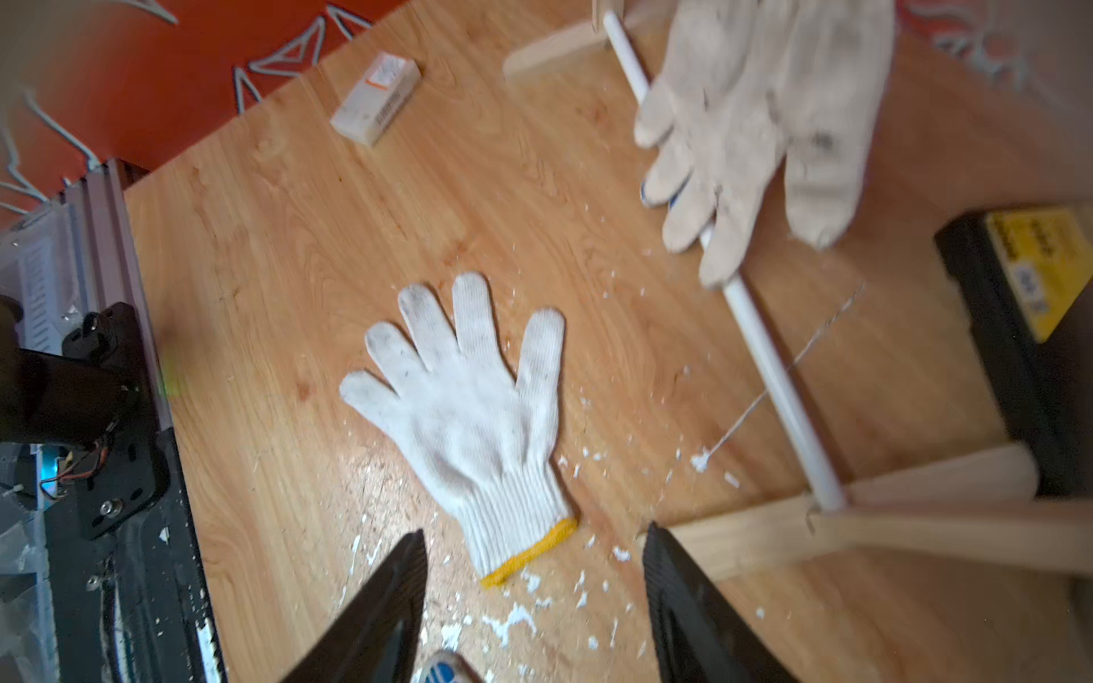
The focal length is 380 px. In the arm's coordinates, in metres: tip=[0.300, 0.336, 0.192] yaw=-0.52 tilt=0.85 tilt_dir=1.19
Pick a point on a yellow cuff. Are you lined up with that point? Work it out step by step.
Yellow cuff: at (567, 525)
Spot straight below the gripper: (579, 515)
Offset right in the image ~ -0.008 m
Offset up in the image ~ -0.004 m
Image right, in the arm's axes = (cos(yaw), sin(yaw)) = (cos(-0.52), sin(-0.52)) = (0.868, -0.497)
Image up, in the arm's axes = (-sin(yaw), cos(yaw)) = (0.497, 0.868)
Move = offset right * image right + offset up * image up = -0.008 * (0.868, -0.497) + (-0.004) * (0.497, 0.868) = (-0.009, 0.001) m
New position = tip + move = (0.300, 0.336) + (-0.009, 0.001) = (0.291, 0.337) m
Length of the move = sqrt((-0.009)**2 + 0.001**2) = 0.009 m
Lined up (within 0.02 m)? 0.009 < 0.02, so yes
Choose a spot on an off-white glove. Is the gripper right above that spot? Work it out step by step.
Off-white glove: at (472, 425)
Spot straight below the gripper: (579, 515)
Offset right in the image ~ -0.078 m
Offset up in the image ~ 0.057 m
Image right, in the arm's axes = (cos(yaw), sin(yaw)) = (cos(-0.52), sin(-0.52)) = (0.868, -0.497)
Image up, in the arm's axes = (-sin(yaw), cos(yaw)) = (0.497, 0.868)
Move = offset right * image right + offset up * image up = -0.078 * (0.868, -0.497) + 0.057 * (0.497, 0.868) = (-0.039, 0.088) m
New position = tip + move = (0.300, 0.336) + (-0.039, 0.088) = (0.261, 0.424) m
Length of the move = sqrt((-0.039)**2 + 0.088**2) = 0.096 m
Lined up (within 0.02 m)? 0.096 >= 0.02, so no
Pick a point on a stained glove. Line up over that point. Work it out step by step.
Stained glove: at (798, 105)
Spot straight below the gripper: (579, 515)
Offset right in the image ~ 0.108 m
Offset up in the image ~ 0.159 m
Image right, in the arm's axes = (cos(yaw), sin(yaw)) = (cos(-0.52), sin(-0.52)) = (0.868, -0.497)
Image up, in the arm's axes = (-sin(yaw), cos(yaw)) = (0.497, 0.868)
Move = offset right * image right + offset up * image up = 0.108 * (0.868, -0.497) + 0.159 * (0.497, 0.868) = (0.173, 0.084) m
New position = tip + move = (0.300, 0.336) + (0.173, 0.084) = (0.473, 0.420) m
Length of the move = sqrt(0.173**2 + 0.084**2) = 0.192 m
Lined up already (within 0.02 m)? 0.192 >= 0.02, so no
